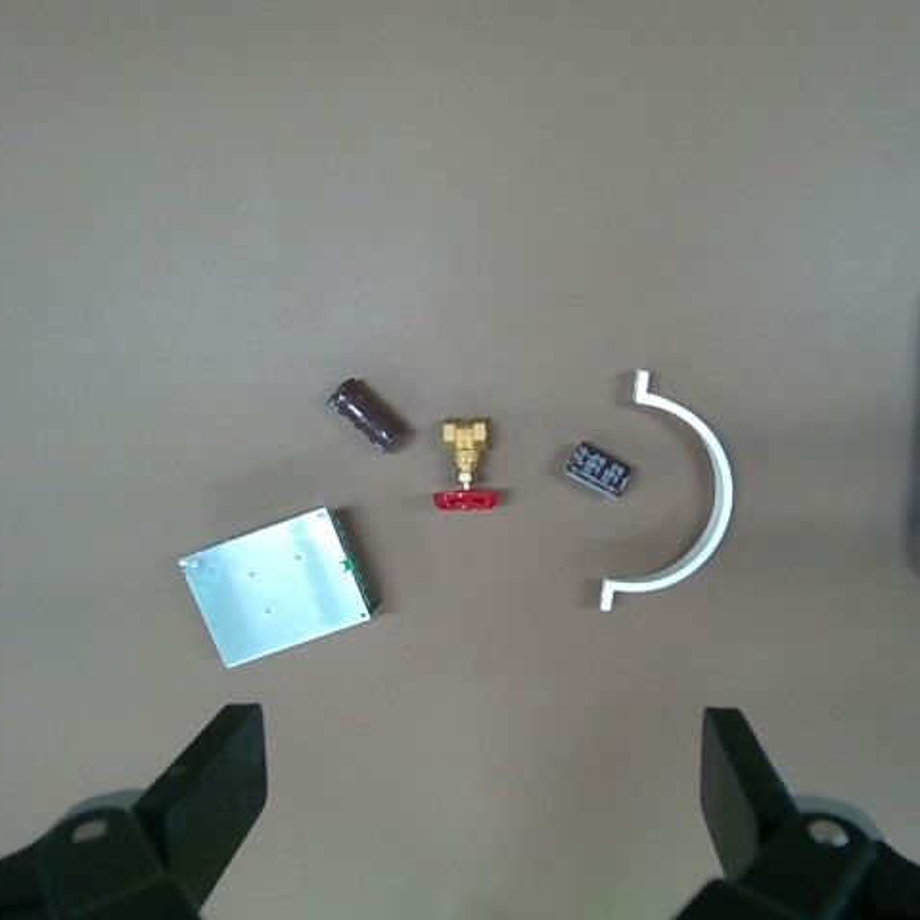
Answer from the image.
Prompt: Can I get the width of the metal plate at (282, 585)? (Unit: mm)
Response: 133 mm.

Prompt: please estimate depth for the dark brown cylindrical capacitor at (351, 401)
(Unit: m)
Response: 0.59 m.

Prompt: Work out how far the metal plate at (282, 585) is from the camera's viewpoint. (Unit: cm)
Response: 60 cm.

